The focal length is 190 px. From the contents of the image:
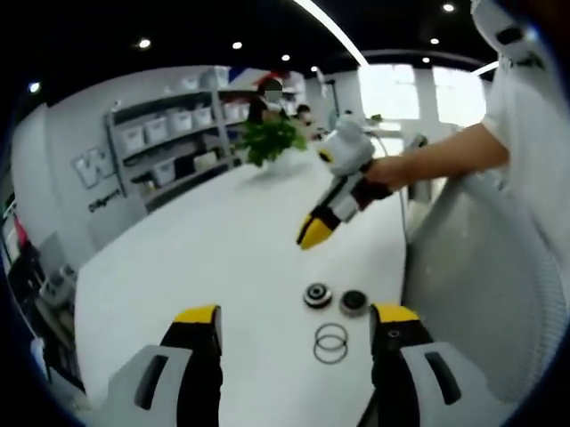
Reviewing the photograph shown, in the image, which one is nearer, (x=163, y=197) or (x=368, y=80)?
(x=163, y=197)

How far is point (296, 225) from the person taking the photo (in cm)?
49.8

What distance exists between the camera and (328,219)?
25.5cm

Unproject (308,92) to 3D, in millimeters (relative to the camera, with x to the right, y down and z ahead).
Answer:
(487, -3515, 4393)

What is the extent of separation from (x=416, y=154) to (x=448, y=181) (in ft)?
0.29

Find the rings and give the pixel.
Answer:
(330, 342)

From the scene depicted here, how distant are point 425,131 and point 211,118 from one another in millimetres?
4718

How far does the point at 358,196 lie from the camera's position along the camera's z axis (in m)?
0.25

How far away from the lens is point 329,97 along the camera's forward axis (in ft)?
13.82

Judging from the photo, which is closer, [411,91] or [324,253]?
[324,253]

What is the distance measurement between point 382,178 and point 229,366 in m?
0.36

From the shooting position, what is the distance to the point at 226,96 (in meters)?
2.53

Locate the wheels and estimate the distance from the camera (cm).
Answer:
(318, 295), 26.8 cm

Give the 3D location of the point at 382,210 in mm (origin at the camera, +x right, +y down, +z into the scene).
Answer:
(250, -24, 478)

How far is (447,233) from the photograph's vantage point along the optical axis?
23.3cm

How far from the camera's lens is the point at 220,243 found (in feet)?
1.60

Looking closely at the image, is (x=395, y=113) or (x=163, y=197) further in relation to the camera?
(x=395, y=113)

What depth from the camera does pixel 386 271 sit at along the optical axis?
0.30m

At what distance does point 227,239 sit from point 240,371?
35.8 cm
